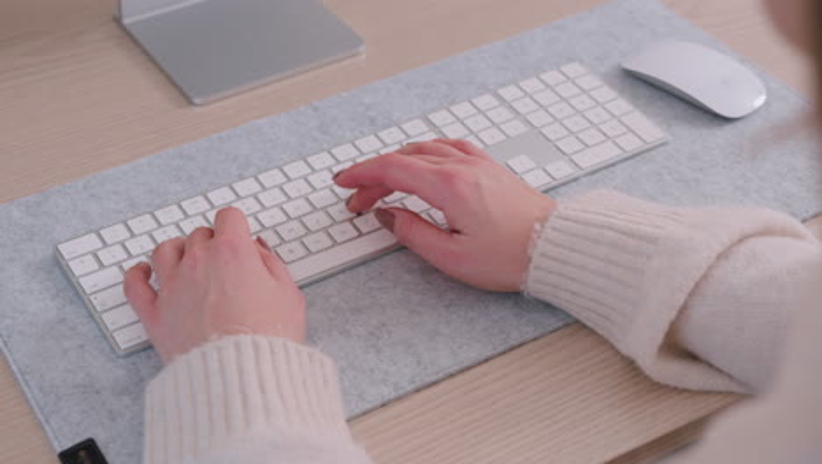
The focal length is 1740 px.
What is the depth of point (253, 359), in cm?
96.3
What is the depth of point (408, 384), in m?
1.006
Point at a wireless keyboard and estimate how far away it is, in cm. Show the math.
Position in the image: (320, 217)
Edge pixels: (72, 280), (631, 106)
Size in pixels = sqrt((631 - 72)**2 + (280 - 106)**2) = 585 px
Actual size ~ 38.3 cm
Depth = focal length * actual size / size in pixels = 1740 * 38.3 / 585 = 113.9 cm
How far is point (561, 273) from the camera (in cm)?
104.5
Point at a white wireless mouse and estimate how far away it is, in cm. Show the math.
Position in the image: (699, 78)
Edge pixels: (631, 57), (764, 101)
Size in pixels = sqrt((764 - 631)**2 + (101 - 57)**2) = 140 px
Actual size ~ 9.8 cm
Depth = focal length * actual size / size in pixels = 1740 * 9.8 / 140 = 121.8 cm
